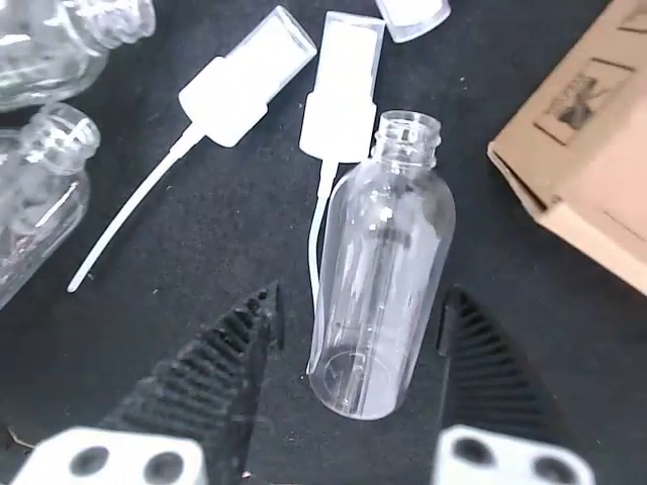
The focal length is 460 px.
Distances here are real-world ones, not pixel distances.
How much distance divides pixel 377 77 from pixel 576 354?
15.6 cm

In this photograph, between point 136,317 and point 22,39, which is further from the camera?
point 136,317

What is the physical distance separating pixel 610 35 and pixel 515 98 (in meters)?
0.032

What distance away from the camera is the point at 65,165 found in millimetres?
170

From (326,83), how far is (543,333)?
14.7 cm

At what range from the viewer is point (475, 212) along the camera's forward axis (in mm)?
179

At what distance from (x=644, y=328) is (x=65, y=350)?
0.275m

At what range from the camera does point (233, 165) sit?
0.182 metres

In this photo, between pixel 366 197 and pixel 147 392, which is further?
pixel 366 197

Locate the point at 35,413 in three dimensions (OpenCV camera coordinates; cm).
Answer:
(-16.0, 10.1, 26.1)

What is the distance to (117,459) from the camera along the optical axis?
0.242 feet

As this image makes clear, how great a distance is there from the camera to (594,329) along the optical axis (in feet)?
0.670

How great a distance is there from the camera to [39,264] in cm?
18.8

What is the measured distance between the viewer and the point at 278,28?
151 mm

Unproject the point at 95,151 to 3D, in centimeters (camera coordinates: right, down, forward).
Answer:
(-8.8, -3.4, 18.3)

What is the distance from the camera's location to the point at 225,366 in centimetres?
10.1

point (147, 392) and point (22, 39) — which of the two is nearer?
point (147, 392)

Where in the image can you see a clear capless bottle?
(378, 282)
